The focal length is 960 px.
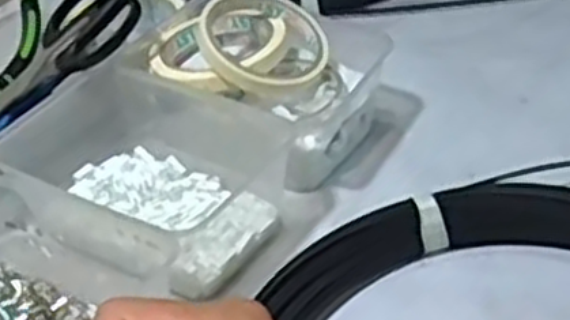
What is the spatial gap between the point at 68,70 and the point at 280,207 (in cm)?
17.7

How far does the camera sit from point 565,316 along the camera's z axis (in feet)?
1.77

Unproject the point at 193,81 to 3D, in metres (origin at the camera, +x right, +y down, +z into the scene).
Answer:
(-0.061, -0.053, 0.661)

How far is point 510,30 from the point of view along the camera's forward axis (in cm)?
78.2

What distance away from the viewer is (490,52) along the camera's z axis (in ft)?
2.50

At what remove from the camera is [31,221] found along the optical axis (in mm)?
636

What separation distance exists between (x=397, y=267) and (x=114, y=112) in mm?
246

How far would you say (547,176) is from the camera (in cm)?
60.8

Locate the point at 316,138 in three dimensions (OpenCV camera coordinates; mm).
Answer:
(21, -14, 632)

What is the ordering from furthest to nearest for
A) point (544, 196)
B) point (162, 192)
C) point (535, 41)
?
point (535, 41)
point (162, 192)
point (544, 196)

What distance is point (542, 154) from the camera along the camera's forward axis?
65.8 cm

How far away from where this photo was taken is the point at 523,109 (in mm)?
703

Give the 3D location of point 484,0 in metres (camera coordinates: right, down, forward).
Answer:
(0.174, -0.139, 0.829)

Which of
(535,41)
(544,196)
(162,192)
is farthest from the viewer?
(535,41)

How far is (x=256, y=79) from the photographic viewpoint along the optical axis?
25.31 inches

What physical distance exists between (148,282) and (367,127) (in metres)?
0.19

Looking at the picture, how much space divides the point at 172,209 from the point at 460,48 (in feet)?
0.92

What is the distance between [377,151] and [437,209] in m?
0.12

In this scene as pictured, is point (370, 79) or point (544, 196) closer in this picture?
point (544, 196)

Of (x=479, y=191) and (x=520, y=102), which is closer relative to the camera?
(x=479, y=191)

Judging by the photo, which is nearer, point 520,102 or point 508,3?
point 520,102

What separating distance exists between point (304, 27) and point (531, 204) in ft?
0.73

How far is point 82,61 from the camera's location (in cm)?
67.7
